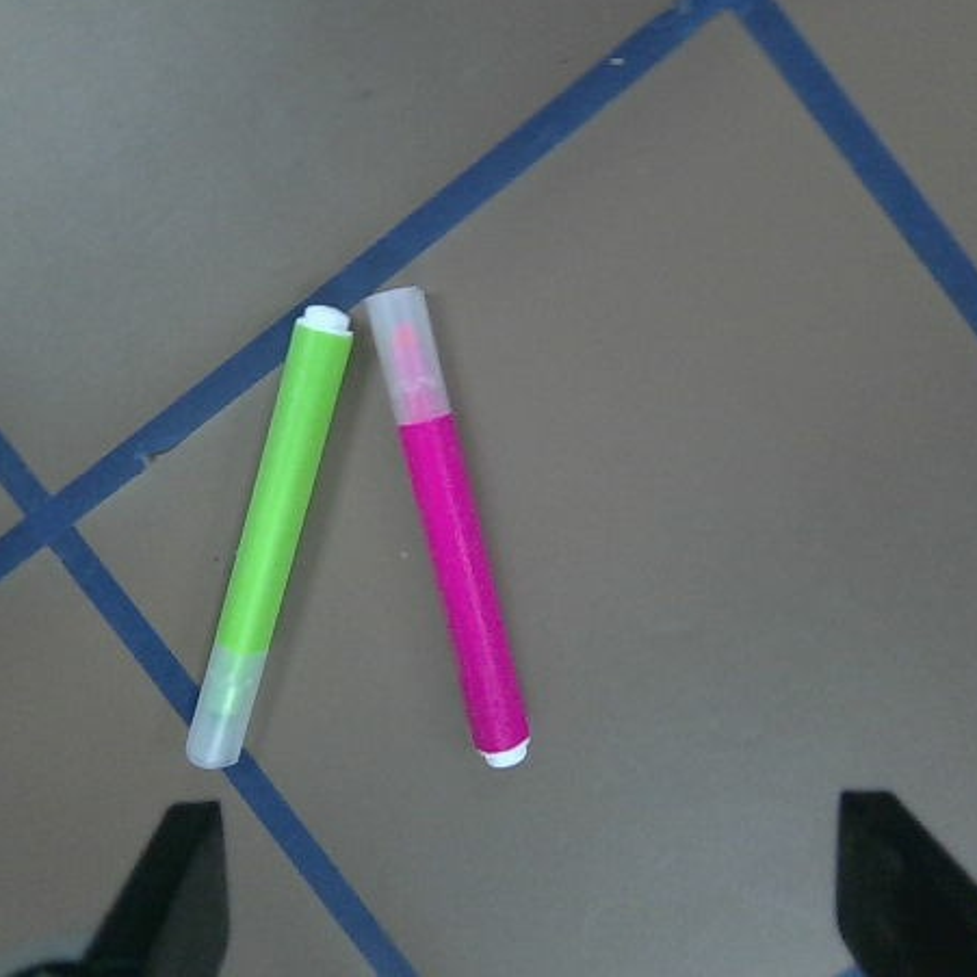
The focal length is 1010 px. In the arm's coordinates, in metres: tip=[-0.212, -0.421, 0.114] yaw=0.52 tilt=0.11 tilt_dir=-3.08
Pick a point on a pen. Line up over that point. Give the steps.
Pen: at (399, 321)
Spot straight below the gripper: (536, 634)
Offset right in the picture ≈ -0.034 m
Offset up in the picture ≈ 0.087 m
Picture right, in the arm's axes = (cos(yaw), sin(yaw)) = (cos(0.52), sin(0.52)) = (0.868, 0.497)
Picture up, in the arm's axes = (-sin(yaw), cos(yaw)) = (-0.497, 0.868)
Move = offset right · picture right + offset up · picture up = -0.034 · (0.868, 0.497) + 0.087 · (-0.497, 0.868) = (-0.073, 0.059) m
New position = tip + move = (-0.212, -0.421) + (-0.073, 0.059) = (-0.285, -0.362) m
Distance to move = √((-0.073)² + 0.059²) = 0.094 m
Lined up already (within 0.02 m)? 0.094 ≥ 0.02, so no
